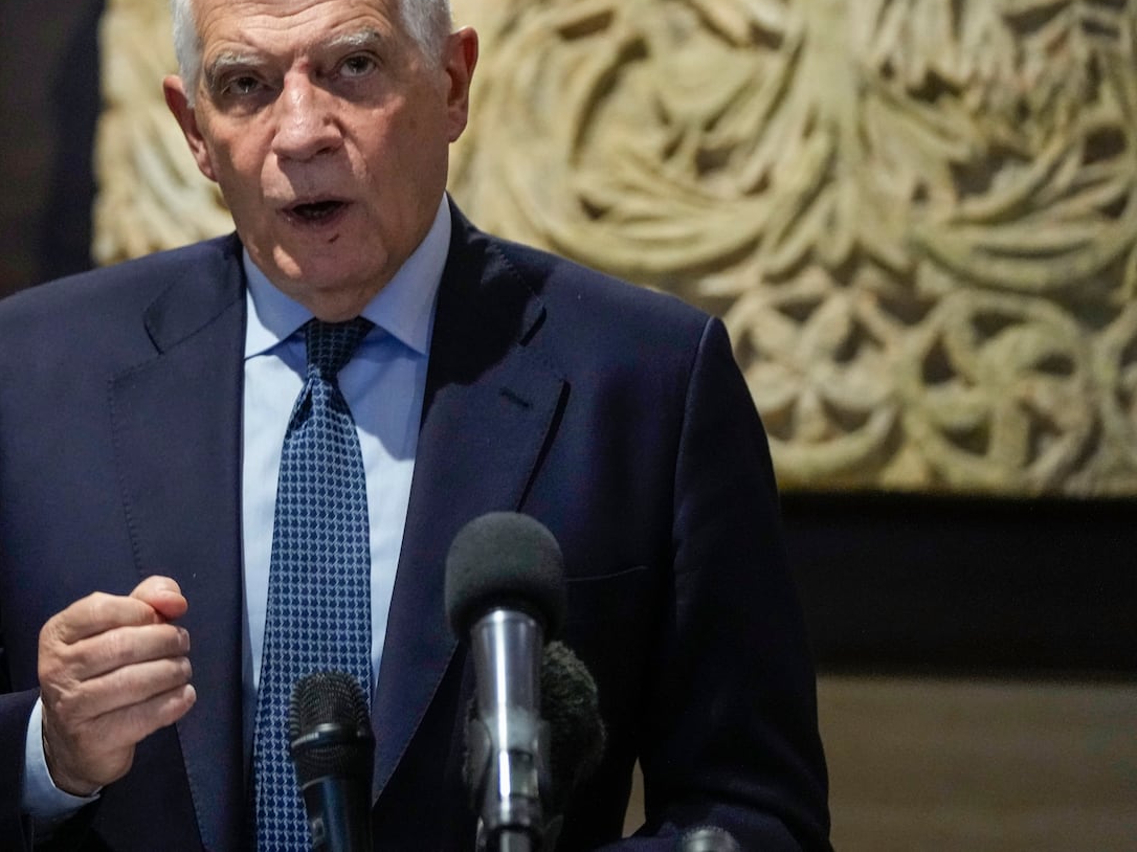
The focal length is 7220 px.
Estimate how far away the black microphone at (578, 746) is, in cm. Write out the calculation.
Opposite edges: (547, 643), (552, 851)
Real size across the line of sight ≈ 10.4 cm
Size in pixels = √((552 − 547)² + (851 − 643)²) = 208 px
Distance = focal length × real size ÷ size in pixels = 7220 × 10.4 ÷ 208 = 361.0 cm
